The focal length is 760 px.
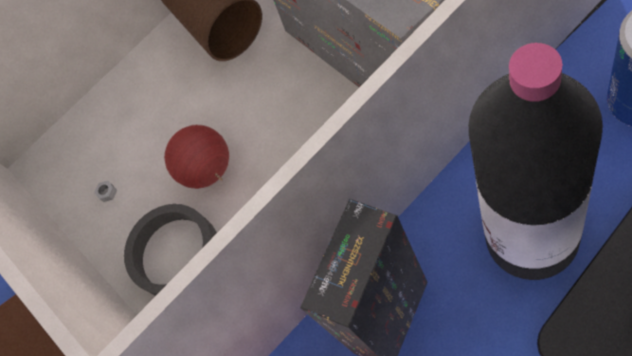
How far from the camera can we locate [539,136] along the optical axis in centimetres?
46.3

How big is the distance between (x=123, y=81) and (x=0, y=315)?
11.49 inches

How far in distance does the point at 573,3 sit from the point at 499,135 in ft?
1.068

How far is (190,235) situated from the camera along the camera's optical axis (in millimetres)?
800

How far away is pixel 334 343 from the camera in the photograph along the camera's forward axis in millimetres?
720

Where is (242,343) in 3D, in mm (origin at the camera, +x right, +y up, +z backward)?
(-65, -144, -668)

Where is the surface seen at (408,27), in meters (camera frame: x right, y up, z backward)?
(0.078, 0.127, -0.639)

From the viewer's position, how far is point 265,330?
68.9 cm

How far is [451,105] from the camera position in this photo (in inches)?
26.64

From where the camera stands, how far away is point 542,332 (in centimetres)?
66.6

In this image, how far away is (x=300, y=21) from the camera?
79.9cm

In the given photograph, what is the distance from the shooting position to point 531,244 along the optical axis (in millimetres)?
599

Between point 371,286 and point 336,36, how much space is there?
0.973 feet

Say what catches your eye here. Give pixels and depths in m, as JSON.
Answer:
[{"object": "bottle", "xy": [534, 162], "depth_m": 0.477}, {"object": "nut", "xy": [101, 189], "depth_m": 0.844}, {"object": "cup", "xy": [203, 7], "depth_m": 0.817}]
